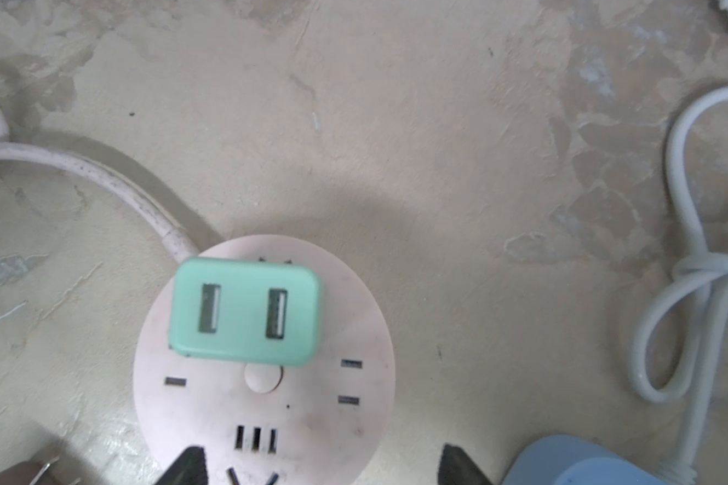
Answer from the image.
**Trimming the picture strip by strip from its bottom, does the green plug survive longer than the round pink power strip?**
yes

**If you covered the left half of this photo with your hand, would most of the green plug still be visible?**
no

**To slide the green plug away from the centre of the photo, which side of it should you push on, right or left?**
right

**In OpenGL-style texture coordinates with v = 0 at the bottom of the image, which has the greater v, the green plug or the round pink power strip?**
the green plug

